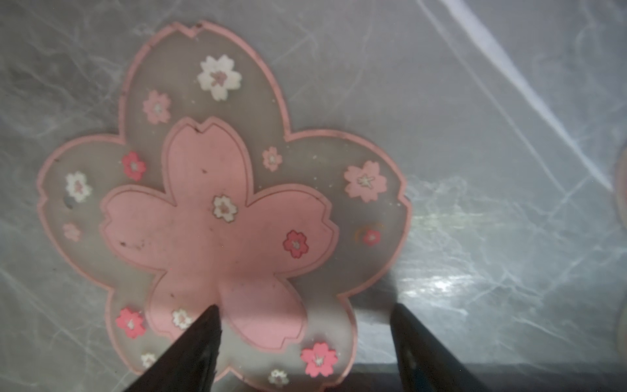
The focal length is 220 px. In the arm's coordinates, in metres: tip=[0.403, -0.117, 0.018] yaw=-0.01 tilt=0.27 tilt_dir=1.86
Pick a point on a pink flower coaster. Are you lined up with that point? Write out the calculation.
Pink flower coaster: at (217, 210)
Spot straight below the gripper: (304, 310)
Error right in the image: about -0.036 m
Error up in the image: about 0.044 m
Image right, in the arm's axes = (cos(yaw), sin(yaw)) = (cos(-0.01), sin(-0.01)) = (1.000, -0.010)
Image up, in the arm's axes = (-sin(yaw), cos(yaw)) = (0.010, 1.000)
Move = error right * image right + error up * image up = -0.036 * (1.000, -0.010) + 0.044 * (0.010, 1.000) = (-0.036, 0.044) m
Goal = tip + move = (0.403, -0.117) + (-0.036, 0.044) = (0.367, -0.073) m
Distance to move = sqrt((-0.036)^2 + 0.044^2) = 0.057 m
Lined up (within 0.02 m)? 0.057 >= 0.02, so no
